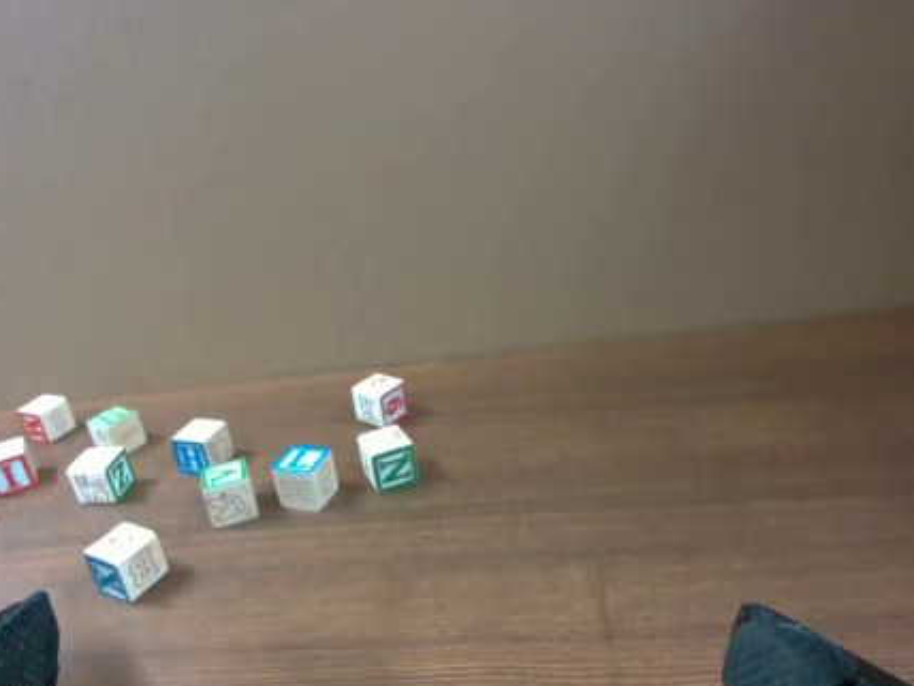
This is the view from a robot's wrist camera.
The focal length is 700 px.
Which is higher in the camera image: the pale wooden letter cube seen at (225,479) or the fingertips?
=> the pale wooden letter cube seen at (225,479)
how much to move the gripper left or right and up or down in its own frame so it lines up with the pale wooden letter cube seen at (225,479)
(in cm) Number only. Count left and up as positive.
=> 10.9, -16.9
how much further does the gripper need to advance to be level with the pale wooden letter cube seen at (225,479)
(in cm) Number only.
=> 30.5
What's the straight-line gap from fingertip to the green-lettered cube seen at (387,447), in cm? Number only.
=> 35.6
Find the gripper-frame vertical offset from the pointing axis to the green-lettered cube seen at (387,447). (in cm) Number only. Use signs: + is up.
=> -15.5
